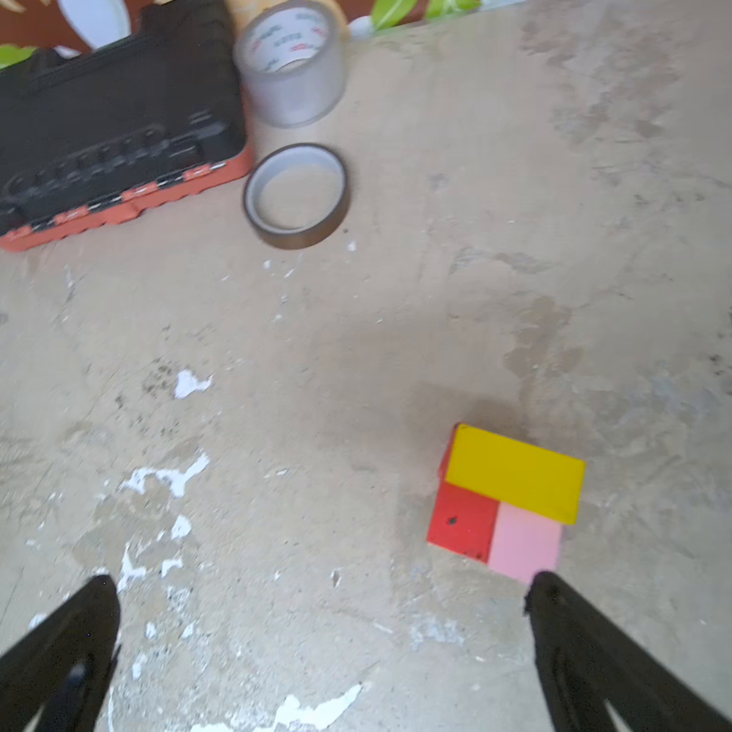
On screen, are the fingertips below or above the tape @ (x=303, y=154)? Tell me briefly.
The fingertips appear below the tape @ (x=303, y=154) in the image.
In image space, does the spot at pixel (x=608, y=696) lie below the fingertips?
Yes.
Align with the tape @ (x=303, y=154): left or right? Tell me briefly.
Left, that's it.
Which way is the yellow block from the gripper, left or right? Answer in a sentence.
I'd say right.
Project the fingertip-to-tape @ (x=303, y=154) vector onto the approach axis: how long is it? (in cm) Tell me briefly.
About 33.7 centimeters.
